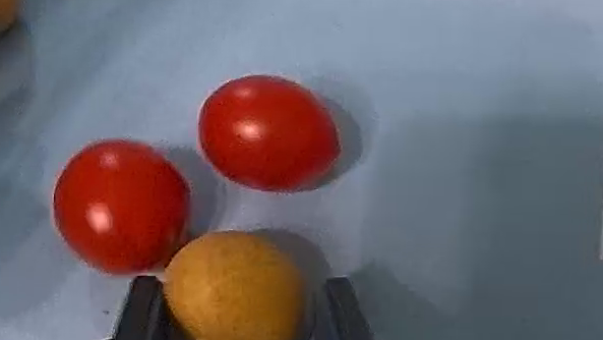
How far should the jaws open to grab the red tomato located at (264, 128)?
about 1.2 inches
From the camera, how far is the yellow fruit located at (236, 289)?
about 4.3 inches
